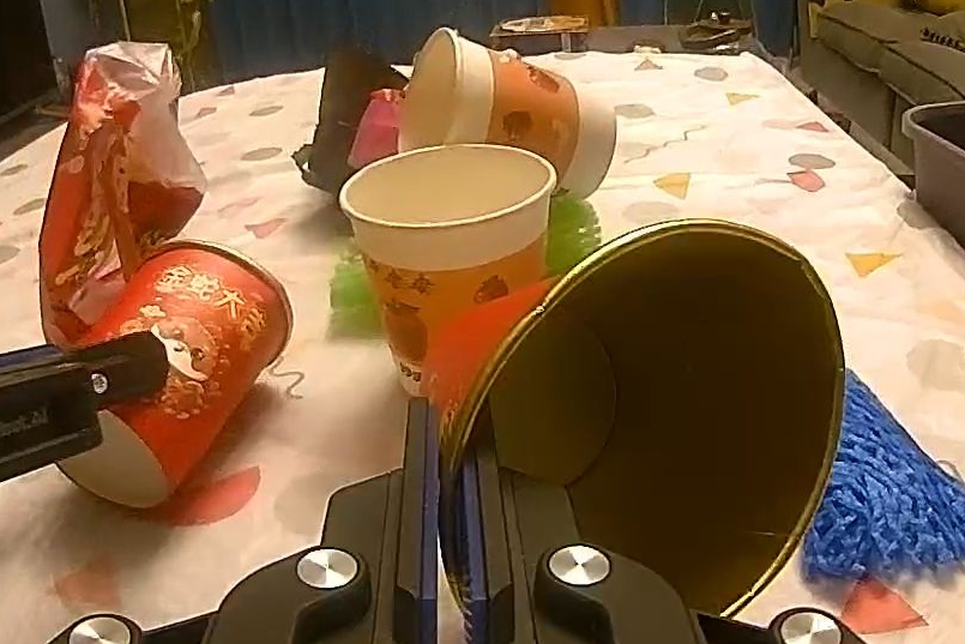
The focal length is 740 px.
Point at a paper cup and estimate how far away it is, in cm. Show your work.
Position in the image: (452, 230)
Endpoints: (371, 286), (547, 225)
Apparent size = sqrt((547 - 371)^2 + (286 - 225)^2) = 186 px
Real size ≈ 6.0 cm
Distance from the camera = focal length * real size / apparent size = 740 * 6.0 / 186 = 23.9 cm
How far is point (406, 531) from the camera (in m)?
0.09
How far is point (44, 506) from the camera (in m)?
0.22
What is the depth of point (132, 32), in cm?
226.9
